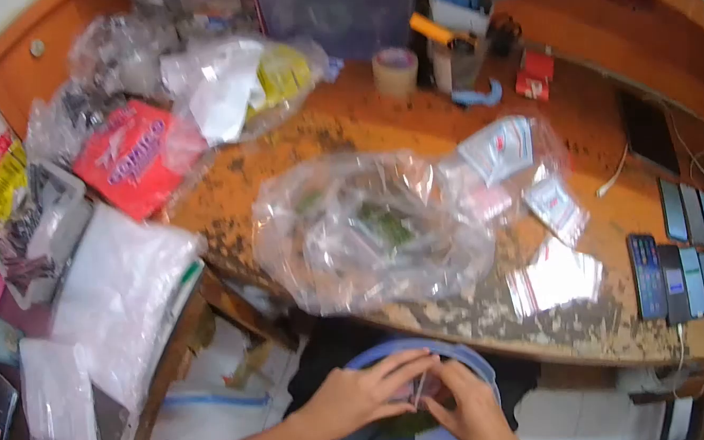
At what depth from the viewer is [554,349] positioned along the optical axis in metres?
0.39

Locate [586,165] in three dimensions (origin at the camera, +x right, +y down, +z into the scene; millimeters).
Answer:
(486, -100, 539)

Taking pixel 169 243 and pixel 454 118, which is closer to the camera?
pixel 169 243

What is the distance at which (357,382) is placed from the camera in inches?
11.82

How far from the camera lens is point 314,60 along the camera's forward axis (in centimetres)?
57.0

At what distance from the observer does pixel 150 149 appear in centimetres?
61.4

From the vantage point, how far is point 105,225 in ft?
1.59

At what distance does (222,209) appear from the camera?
544 millimetres

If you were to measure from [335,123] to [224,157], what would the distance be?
0.754 feet

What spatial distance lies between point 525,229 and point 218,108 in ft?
2.00

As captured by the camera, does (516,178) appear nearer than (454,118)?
Yes

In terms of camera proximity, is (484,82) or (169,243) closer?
(169,243)

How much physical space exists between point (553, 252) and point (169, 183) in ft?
2.22

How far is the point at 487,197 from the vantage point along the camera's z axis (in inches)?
19.18

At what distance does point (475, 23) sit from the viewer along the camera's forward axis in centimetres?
57.7

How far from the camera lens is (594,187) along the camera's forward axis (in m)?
0.50

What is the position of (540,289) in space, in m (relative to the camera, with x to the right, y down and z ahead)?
(0.286, 0.114, 0.431)

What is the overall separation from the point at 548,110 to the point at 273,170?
59.7cm

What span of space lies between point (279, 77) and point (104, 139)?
459 millimetres

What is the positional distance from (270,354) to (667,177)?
1.37m

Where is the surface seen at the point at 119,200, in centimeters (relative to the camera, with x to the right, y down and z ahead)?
(-45.9, -2.4, 52.0)
